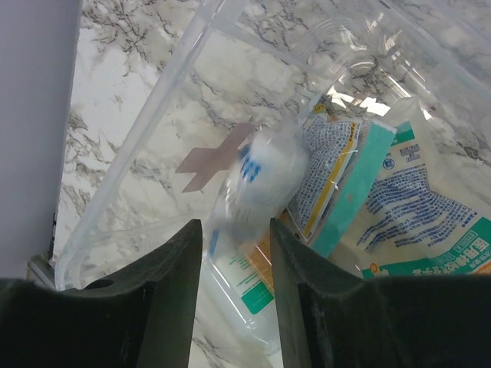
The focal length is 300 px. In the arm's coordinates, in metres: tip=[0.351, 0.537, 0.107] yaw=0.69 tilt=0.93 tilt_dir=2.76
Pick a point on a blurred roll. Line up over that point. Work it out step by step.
Blurred roll: at (261, 180)
Going straight down, the gripper lands at: (263, 215)
Gap right in the picture ≈ 0.004 m
Gap up in the picture ≈ 0.021 m
Picture right, in the arm's axes = (cos(yaw), sin(yaw)) = (cos(0.69), sin(0.69)) = (0.771, 0.637)
Picture up, in the arm's axes = (-sin(yaw), cos(yaw)) = (-0.637, 0.771)
Move = gap right · picture right + gap up · picture up = 0.004 · (0.771, 0.637) + 0.021 · (-0.637, 0.771) = (-0.010, 0.019) m
Goal = tip + move = (0.351, 0.537) + (-0.010, 0.019) = (0.341, 0.556) m
Length of the move = √((-0.010)² + 0.019²) = 0.021 m
Lined up before moving (within 0.02 m)? 0.021 ≥ 0.02, so no
